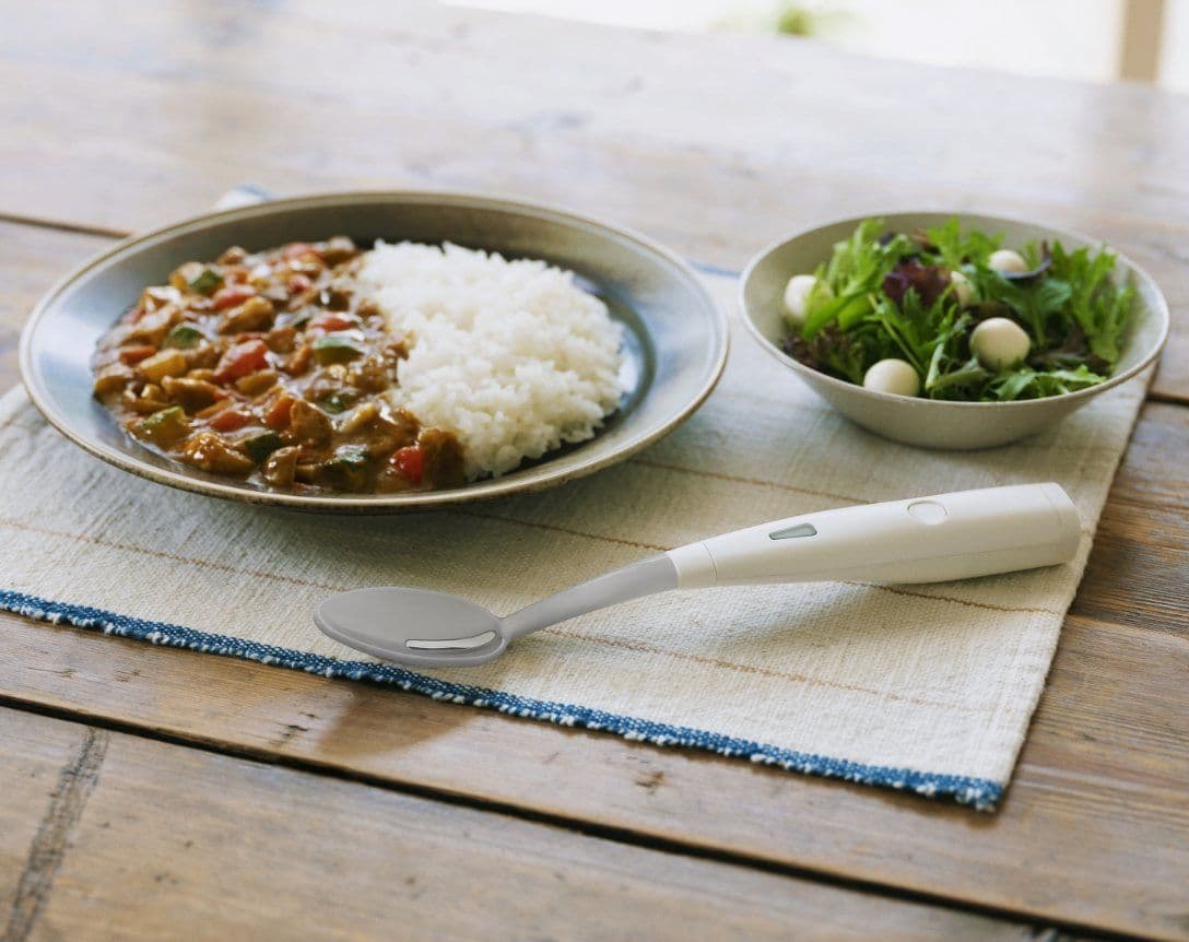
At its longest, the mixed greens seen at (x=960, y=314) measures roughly 110 mm.
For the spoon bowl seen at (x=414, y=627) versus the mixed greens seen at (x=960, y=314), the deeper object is the mixed greens.
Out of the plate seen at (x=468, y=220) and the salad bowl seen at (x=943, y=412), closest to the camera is the salad bowl.
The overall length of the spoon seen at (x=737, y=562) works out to 212 mm.
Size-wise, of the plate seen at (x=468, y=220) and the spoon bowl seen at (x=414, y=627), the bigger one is the plate.
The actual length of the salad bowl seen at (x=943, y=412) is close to 131 mm.
